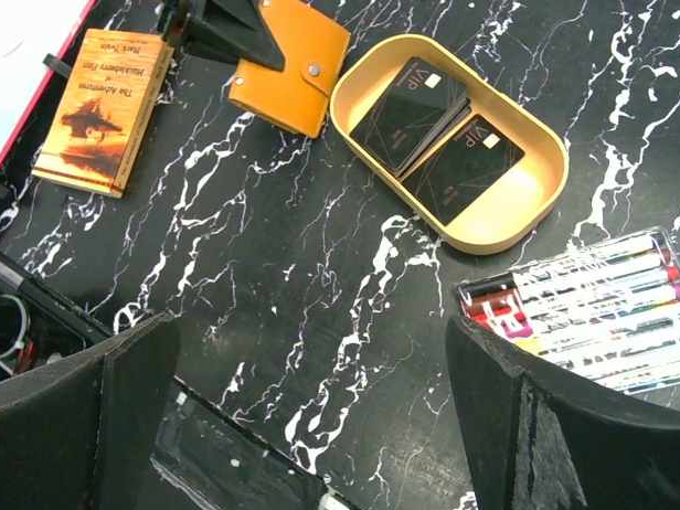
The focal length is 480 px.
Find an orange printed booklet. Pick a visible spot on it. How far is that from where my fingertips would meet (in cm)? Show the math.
Where the fingertips would meet: pixel (308, 326), depth ≈ 14.9 cm
Orange printed booklet: pixel (103, 109), depth ≈ 49.7 cm
Forward = object depth - fingertip depth = 49.7 - 14.9 = 34.8 cm
Right of the fingertips ≈ -23.4 cm
Down from the fingertips ≈ -18.5 cm
Distance = sqrt(forward^2 + right^2 + down^2) = sqrt(34.8^2 + (-23.4)^2 + (-18.5)^2) = 45.8 cm
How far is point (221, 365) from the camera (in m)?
0.417
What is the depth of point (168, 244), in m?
0.461
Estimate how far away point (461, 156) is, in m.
0.382
